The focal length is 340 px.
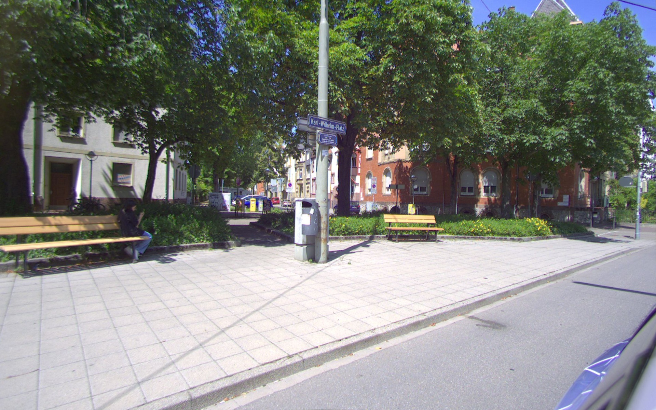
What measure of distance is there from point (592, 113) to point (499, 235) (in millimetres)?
6178

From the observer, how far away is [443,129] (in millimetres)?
12226

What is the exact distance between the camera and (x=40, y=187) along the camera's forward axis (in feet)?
69.7

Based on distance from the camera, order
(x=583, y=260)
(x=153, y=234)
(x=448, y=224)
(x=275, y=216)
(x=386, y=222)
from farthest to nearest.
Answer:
1. (x=275, y=216)
2. (x=448, y=224)
3. (x=386, y=222)
4. (x=583, y=260)
5. (x=153, y=234)

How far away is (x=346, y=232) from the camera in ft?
35.8

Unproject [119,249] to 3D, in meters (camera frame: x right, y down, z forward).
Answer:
(-4.00, 0.92, 6.66)

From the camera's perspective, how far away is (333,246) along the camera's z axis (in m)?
9.20

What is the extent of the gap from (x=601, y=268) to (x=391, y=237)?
557cm

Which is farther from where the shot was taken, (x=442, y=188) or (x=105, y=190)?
(x=442, y=188)

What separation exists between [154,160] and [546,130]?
22234 millimetres

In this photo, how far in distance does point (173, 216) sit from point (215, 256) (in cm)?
387

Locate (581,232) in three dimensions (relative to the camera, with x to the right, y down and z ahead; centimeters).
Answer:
(1306, 153, 1717)

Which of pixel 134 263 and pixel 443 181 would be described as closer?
pixel 134 263

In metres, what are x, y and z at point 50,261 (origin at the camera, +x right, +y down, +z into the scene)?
(-4.64, 0.98, 5.76)

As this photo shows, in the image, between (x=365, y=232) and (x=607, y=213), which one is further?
(x=607, y=213)

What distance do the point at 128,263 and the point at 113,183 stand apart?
21525 millimetres

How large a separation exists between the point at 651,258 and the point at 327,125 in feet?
36.5

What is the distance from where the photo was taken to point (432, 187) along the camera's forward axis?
32.2m

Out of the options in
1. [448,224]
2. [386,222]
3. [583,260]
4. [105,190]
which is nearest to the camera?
[583,260]

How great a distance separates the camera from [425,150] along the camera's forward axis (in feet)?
106

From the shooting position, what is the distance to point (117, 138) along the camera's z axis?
24.2m

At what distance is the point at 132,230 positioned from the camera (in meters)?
6.31

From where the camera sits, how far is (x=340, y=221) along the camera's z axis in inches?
435
